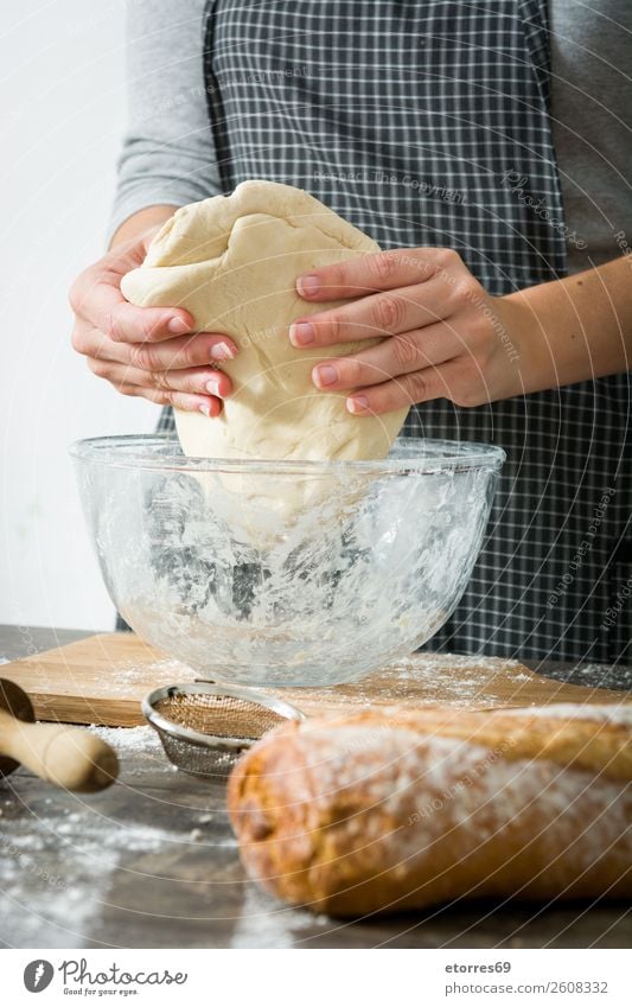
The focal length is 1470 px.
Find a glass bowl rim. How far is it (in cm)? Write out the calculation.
Location: (286, 467)
Opposite edges: (69, 450), (503, 460)
Size in pixels = √((503 - 69)² + (460 - 450)²) = 434 px
True size ≈ 23.5 cm
Distance from the camera = focal length · true size / size in pixels = 1470 · 23.5 / 434 = 79.6 cm
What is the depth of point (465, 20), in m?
1.03
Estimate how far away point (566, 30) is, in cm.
101.0
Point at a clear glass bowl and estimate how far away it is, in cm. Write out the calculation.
Location: (285, 552)
Opposite edges: (96, 552), (477, 555)
Size in pixels = √((477 - 96)² + (555 - 552)²) = 381 px
True size ≈ 21.1 cm
Distance from the camera = focal length · true size / size in pixels = 1470 · 21.1 / 381 = 81.4 cm
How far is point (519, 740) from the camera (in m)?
0.65
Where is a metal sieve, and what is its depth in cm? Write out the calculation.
Location: (212, 722)
Opposite edges: (152, 726), (304, 716)
Size in pixels = √((304 - 152)² + (726 - 716)²) = 152 px
True size ≈ 8.0 cm
Distance from the camera = focal length · true size / size in pixels = 1470 · 8.0 / 152 = 77.4 cm
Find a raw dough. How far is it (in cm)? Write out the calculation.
Location: (259, 314)
Opposite edges: (221, 196), (306, 459)
Size in pixels = √((306 - 221)² + (459 - 196)²) = 276 px
True size ≈ 15.3 cm
Distance from the camera = focal length · true size / size in pixels = 1470 · 15.3 / 276 = 81.5 cm
